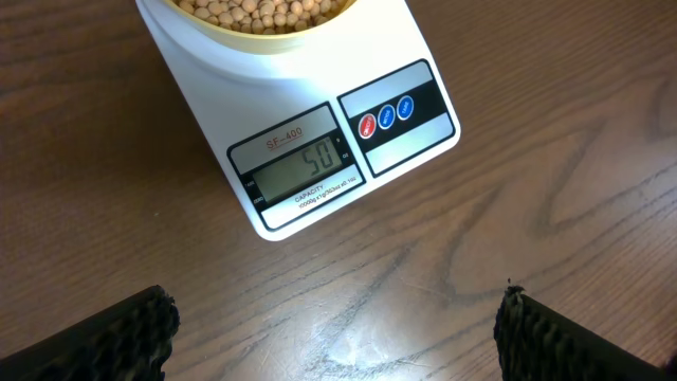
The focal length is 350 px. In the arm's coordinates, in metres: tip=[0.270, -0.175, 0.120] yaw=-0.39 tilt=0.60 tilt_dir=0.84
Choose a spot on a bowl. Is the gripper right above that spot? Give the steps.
Bowl: pixel (249, 30)
Going straight down, the gripper lands at: (295, 264)
Gap right in the image ≈ -0.030 m
Gap up in the image ≈ 0.118 m
Image right, in the arm's axes = (cos(yaw), sin(yaw)) = (cos(-0.39), sin(-0.39)) = (0.925, -0.380)
Image up, in the arm's axes = (-sin(yaw), cos(yaw)) = (0.380, 0.925)
Move = gap right * image right + gap up * image up = -0.030 * (0.925, -0.380) + 0.118 * (0.380, 0.925) = (0.017, 0.121) m
Target = tip + move = (0.270, -0.175) + (0.017, 0.121) = (0.287, -0.054) m
Distance to move = sqrt(0.017^2 + 0.121^2) = 0.122 m
Lined up (within 0.02 m)? 0.122 >= 0.02, so no
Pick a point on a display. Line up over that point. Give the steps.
Display: pixel (302, 168)
Going straight down, the gripper lands at: (295, 264)
Gap right in the image ≈ 0.001 m
Gap up in the image ≈ 0.059 m
Image right, in the arm's axes = (cos(yaw), sin(yaw)) = (cos(-0.39), sin(-0.39)) = (0.925, -0.380)
Image up, in the arm's axes = (-sin(yaw), cos(yaw)) = (0.380, 0.925)
Move = gap right * image right + gap up * image up = 0.001 * (0.925, -0.380) + 0.059 * (0.380, 0.925) = (0.023, 0.054) m
Target = tip + move = (0.270, -0.175) + (0.023, 0.054) = (0.293, -0.121) m
Distance to move = sqrt(0.023^2 + 0.054^2) = 0.059 m
Lined up before moving (within 0.02 m)? 0.059 >= 0.02, so no
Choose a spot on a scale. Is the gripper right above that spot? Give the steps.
Scale: pixel (302, 101)
Going straight down, the gripper lands at: (295, 264)
Gap right in the image ≈ -0.001 m
Gap up in the image ≈ 0.098 m
Image right, in the arm's axes = (cos(yaw), sin(yaw)) = (cos(-0.39), sin(-0.39)) = (0.925, -0.380)
Image up, in the arm's axes = (-sin(yaw), cos(yaw)) = (0.380, 0.925)
Move = gap right * image right + gap up * image up = -0.001 * (0.925, -0.380) + 0.098 * (0.380, 0.925) = (0.036, 0.091) m
Target = tip + move = (0.270, -0.175) + (0.036, 0.091) = (0.306, -0.084) m
Distance to move = sqrt(0.036^2 + 0.091^2) = 0.098 m
Lined up (within 0.02 m)? 0.098 >= 0.02, so no
